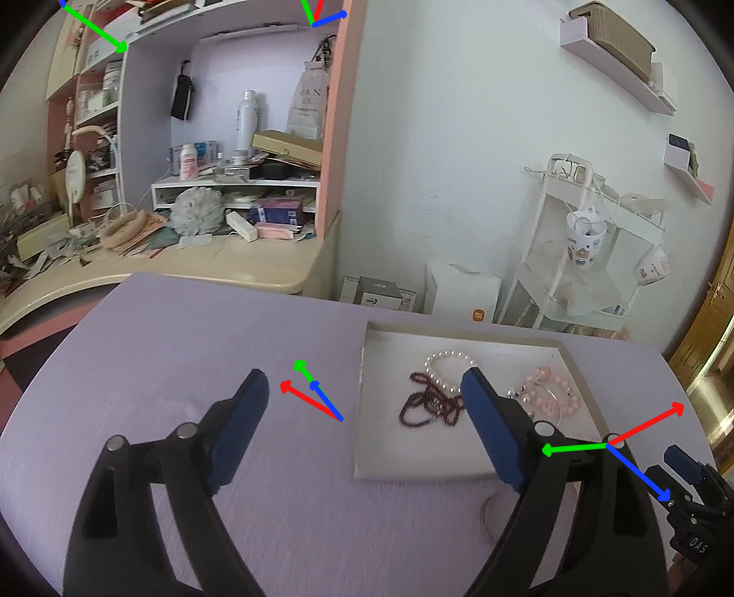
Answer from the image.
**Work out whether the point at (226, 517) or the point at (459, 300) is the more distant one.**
the point at (459, 300)

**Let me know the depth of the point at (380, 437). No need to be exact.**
~0.24 meters

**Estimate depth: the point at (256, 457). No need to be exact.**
~0.20 meters

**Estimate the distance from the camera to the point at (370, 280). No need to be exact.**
~0.68 meters

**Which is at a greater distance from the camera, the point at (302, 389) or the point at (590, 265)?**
the point at (590, 265)

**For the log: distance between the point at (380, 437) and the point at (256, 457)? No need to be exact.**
~0.11 meters

